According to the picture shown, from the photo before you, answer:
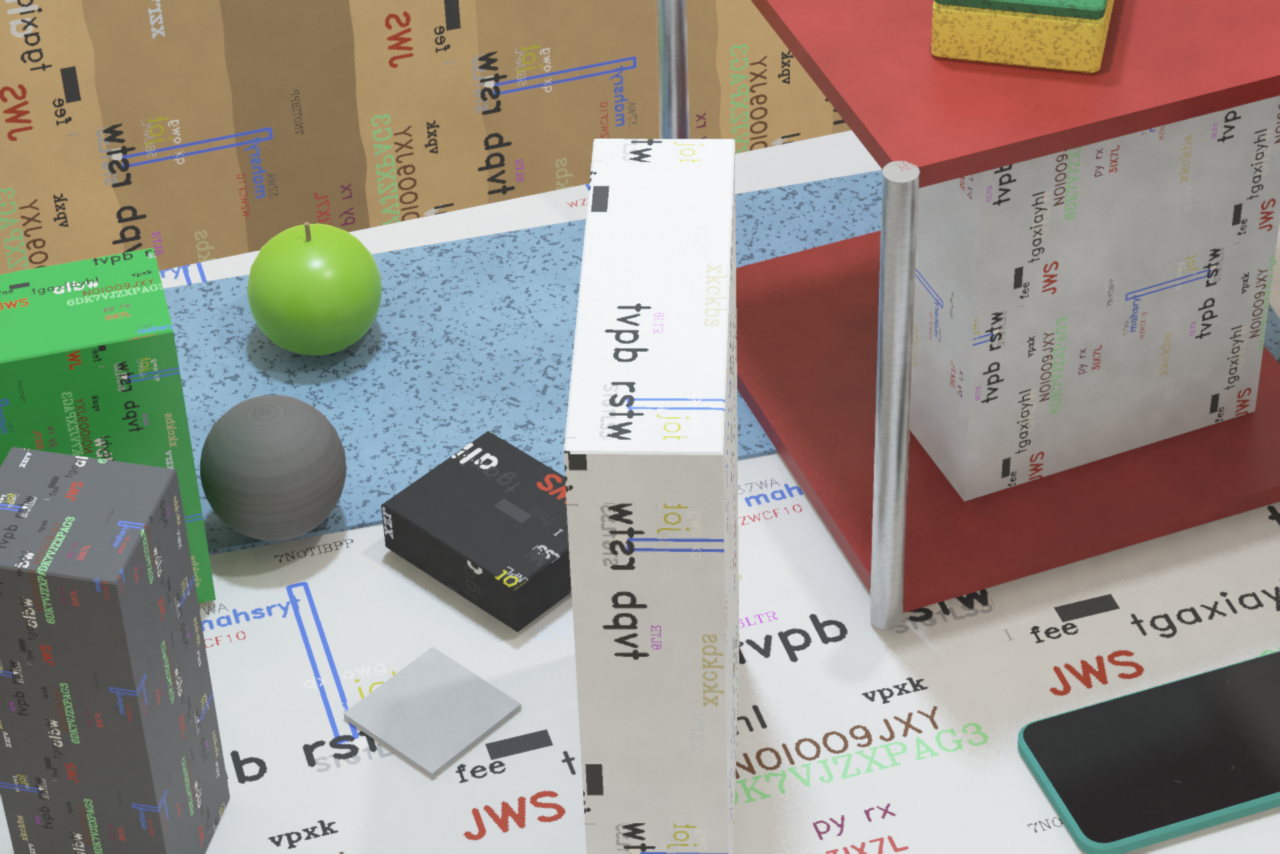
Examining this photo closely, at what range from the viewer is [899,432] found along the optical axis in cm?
131.2

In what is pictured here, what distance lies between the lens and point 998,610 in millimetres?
1397

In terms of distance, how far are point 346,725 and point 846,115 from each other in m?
0.34

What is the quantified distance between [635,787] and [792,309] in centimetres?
42.3

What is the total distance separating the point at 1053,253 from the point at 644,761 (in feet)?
1.08

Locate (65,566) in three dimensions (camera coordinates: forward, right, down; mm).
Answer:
(1161, -213, 52)

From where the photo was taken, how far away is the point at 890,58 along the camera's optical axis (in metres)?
1.29

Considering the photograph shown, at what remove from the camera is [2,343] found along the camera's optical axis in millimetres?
1307

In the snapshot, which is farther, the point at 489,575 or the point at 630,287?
the point at 489,575

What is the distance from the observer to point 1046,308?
4.519 feet

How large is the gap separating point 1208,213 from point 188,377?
502mm

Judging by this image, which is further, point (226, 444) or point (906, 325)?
point (226, 444)

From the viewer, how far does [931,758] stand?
132.9 cm

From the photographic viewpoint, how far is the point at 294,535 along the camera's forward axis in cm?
142.2

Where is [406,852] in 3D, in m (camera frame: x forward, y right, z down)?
(1.297, -0.097, 0.177)

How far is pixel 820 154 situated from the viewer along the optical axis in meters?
1.67

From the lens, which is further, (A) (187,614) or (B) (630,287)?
(A) (187,614)
